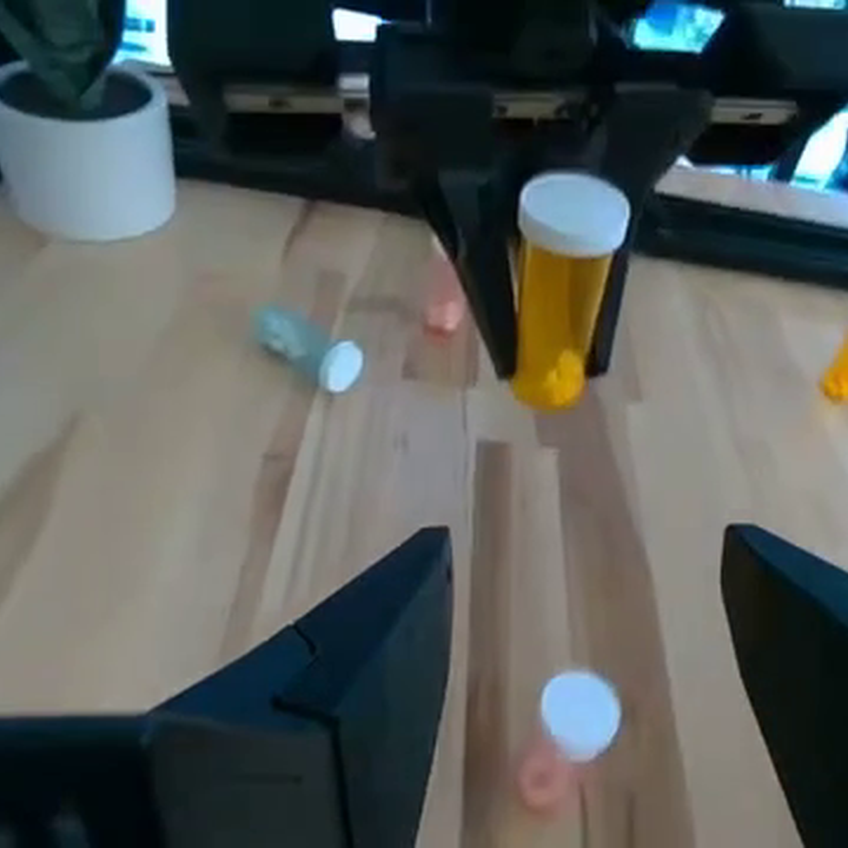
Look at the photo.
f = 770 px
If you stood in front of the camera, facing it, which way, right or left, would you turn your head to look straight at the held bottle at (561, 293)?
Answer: left
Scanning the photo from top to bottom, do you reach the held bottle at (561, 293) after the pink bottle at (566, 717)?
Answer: no
